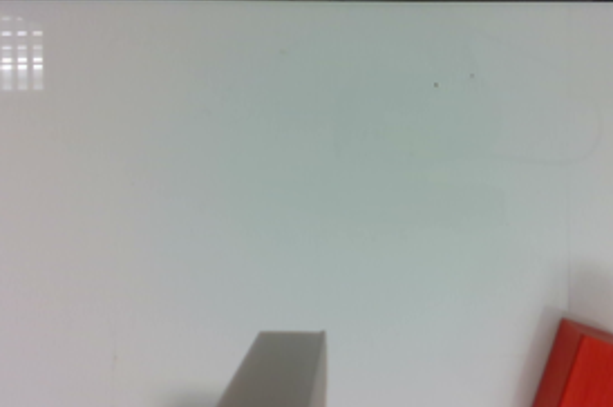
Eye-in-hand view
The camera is 12.5 in above the table.
